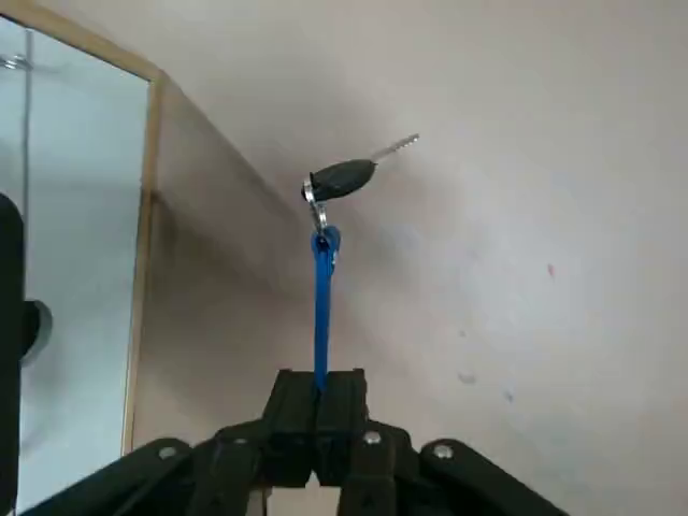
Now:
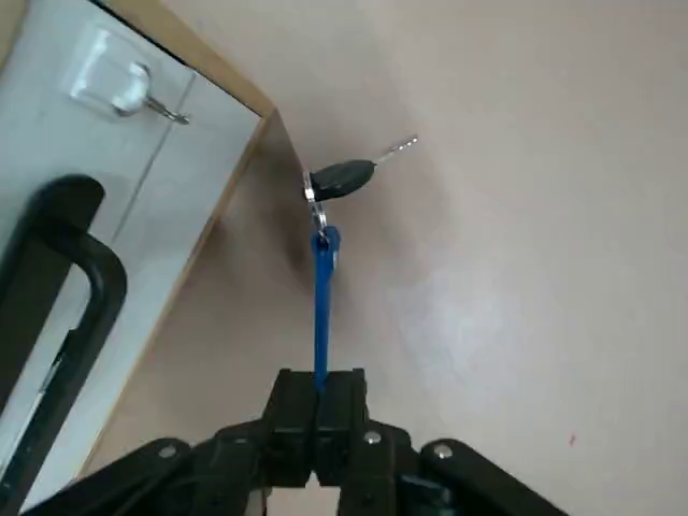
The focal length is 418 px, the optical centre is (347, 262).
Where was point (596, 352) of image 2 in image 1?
[540, 180]
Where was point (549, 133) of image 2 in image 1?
out of view
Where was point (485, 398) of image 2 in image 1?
[453, 266]
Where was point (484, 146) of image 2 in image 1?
[358, 27]
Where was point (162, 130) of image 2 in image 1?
[22, 84]
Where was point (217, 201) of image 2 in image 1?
[143, 172]
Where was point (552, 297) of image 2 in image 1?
[477, 144]
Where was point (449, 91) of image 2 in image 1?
out of view
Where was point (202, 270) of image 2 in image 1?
[157, 243]
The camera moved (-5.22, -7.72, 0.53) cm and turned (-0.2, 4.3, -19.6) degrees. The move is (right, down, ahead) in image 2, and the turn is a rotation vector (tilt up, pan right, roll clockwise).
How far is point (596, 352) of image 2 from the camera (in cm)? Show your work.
Same point in image 1: (540, 180)
Lens distortion: small
With the camera's turn undone = (540, 180) rotated by (0.2, -4.3, 19.6) degrees = (520, 243)
Disparity in y = 243 - 352 = -109 px
Pixels from centre = 243 - 262 = -19 px
Depth = (focal length * move down - pixels from centre * move ahead) / disparity = (418 * (-7.72) - (-19) * 0.53) / (-109) = (-3226.96 - (-10.07)) / (-109) = -3216.89 / (-109) = 29.5 cm
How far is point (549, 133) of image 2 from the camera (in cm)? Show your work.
Same point in image 1: out of view, so can't triangulate
Estimated depth ≈ 27.8 cm
